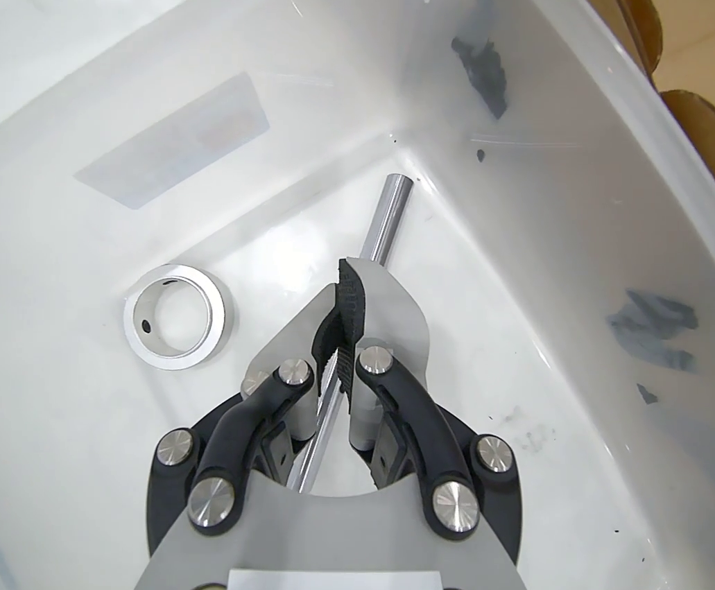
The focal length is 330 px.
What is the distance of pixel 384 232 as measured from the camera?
0.165 meters

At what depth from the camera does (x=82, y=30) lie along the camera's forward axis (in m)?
0.175

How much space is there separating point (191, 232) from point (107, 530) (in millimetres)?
153

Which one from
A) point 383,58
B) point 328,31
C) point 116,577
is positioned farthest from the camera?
point 116,577

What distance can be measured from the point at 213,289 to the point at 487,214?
0.424ft

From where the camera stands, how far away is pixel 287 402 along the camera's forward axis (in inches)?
3.19

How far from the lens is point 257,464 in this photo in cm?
7.2

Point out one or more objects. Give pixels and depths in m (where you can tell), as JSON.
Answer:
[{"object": "clear plastic bin", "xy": [568, 59]}, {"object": "silver ring", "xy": [179, 326]}, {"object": "thin steel rod", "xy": [390, 213], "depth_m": 0.165}]

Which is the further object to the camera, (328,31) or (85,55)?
(85,55)

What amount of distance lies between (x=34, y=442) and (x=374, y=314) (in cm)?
19.6

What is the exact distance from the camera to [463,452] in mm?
75

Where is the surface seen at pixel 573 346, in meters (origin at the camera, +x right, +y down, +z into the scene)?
(0.091, 0.024, 0.144)

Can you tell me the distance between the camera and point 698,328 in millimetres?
83

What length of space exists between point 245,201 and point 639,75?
0.509 feet

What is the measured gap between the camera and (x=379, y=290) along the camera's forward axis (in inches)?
4.01

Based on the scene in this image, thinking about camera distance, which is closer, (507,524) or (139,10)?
(507,524)

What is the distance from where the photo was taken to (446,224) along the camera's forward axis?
0.165m

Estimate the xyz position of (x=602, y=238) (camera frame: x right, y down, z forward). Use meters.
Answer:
(0.071, -0.015, 0.098)
